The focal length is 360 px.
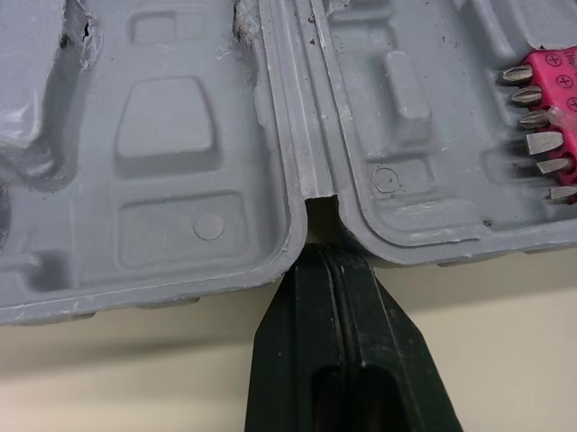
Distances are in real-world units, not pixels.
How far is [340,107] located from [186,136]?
1.69 inches

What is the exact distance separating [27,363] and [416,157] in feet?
0.383

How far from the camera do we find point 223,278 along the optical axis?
0.075 metres

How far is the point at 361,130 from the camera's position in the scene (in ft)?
0.326

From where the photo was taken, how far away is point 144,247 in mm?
89

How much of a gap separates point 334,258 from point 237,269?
0.072ft

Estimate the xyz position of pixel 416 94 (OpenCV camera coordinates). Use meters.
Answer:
(0.036, -0.036, 0.100)

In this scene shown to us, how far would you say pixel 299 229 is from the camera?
7.7 cm

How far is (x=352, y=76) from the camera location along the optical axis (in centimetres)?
10.6

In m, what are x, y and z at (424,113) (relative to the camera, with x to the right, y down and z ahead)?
(0.037, -0.029, 0.097)

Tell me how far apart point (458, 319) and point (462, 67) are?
0.079 meters

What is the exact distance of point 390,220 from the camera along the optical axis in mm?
84

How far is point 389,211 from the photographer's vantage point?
8.7 centimetres

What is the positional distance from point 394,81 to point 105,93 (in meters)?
0.087

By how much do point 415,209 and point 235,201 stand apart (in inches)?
1.81

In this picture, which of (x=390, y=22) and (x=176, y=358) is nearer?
(x=176, y=358)

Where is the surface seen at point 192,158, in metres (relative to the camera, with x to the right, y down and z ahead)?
(-0.027, -0.016, 0.095)

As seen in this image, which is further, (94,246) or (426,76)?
(426,76)

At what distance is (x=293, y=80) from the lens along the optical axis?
0.092 meters

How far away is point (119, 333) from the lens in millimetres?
90
